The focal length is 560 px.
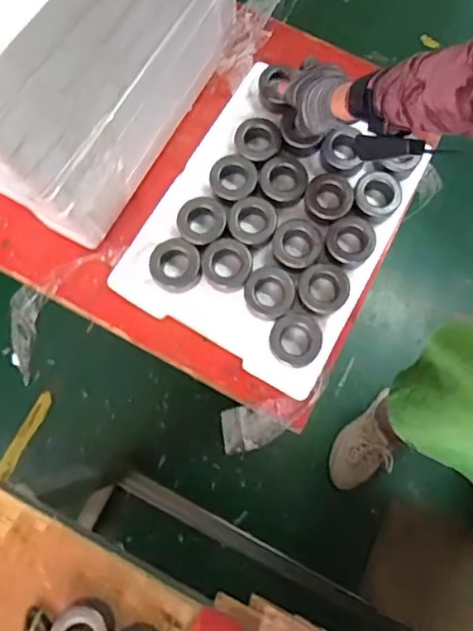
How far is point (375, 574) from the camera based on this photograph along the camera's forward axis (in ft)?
4.168

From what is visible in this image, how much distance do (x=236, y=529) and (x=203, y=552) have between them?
0.078m

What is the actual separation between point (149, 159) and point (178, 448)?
31.70 inches

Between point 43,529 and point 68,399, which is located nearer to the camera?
point 43,529

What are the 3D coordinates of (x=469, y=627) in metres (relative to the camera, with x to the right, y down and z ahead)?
(0.481, 0.618, 1.235)

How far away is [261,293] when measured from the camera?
0.701 meters

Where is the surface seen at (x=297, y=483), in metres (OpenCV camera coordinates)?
(0.142, 0.360, 1.328)

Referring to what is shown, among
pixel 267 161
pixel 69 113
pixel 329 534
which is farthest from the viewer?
pixel 329 534

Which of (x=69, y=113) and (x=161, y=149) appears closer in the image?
(x=69, y=113)

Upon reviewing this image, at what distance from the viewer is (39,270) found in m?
0.726

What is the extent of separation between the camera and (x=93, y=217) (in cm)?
66.9

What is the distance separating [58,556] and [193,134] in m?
0.535

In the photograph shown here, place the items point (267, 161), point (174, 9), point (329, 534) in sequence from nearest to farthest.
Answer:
point (174, 9)
point (267, 161)
point (329, 534)

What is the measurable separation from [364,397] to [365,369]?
0.427 ft

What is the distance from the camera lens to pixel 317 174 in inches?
28.34

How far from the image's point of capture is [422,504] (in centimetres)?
133.0

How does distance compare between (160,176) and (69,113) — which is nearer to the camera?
(69,113)

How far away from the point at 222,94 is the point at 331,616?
1.038m

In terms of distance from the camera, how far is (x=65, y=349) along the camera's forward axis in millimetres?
1385

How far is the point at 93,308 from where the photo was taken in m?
0.723

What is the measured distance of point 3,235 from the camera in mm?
730

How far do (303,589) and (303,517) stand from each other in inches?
5.17

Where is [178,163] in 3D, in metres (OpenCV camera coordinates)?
(-0.077, -0.208, 0.731)
